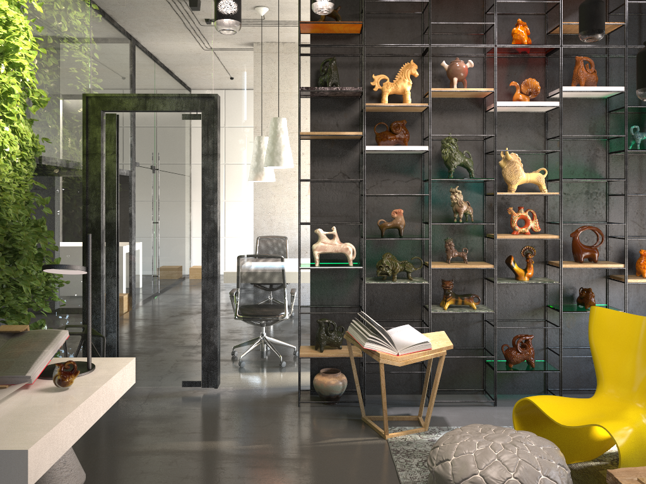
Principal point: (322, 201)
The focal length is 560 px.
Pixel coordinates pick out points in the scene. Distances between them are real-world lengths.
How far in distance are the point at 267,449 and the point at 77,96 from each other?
3091 mm

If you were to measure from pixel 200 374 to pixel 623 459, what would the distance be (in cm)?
309

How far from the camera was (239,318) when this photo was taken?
4.54 meters

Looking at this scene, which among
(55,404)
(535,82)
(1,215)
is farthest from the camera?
(535,82)

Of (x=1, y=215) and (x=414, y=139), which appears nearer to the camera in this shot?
(x=1, y=215)

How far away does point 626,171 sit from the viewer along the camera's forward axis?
4.24 m

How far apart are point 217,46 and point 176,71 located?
393 millimetres

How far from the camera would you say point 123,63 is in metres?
4.53

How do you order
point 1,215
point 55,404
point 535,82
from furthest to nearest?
point 535,82
point 1,215
point 55,404

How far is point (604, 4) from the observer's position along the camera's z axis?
2.84 m

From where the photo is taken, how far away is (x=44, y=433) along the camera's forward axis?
1778 mm

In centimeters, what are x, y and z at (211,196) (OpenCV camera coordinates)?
(-91, -4, 454)

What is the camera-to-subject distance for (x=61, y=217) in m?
4.53

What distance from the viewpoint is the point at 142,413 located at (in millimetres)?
4093

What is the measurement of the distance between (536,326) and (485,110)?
70.6 inches

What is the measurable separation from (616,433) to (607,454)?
0.80 meters

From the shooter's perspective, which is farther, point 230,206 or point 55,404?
point 230,206

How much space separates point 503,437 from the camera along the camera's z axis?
2771 millimetres

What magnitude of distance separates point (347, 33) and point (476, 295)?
7.57 ft

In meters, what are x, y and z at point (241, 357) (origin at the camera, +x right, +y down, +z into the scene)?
(-0.67, 1.27, 4.54)

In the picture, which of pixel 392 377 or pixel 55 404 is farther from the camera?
pixel 392 377

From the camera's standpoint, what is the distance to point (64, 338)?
252cm

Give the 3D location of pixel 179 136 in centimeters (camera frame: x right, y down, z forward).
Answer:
(-117, -53, 456)
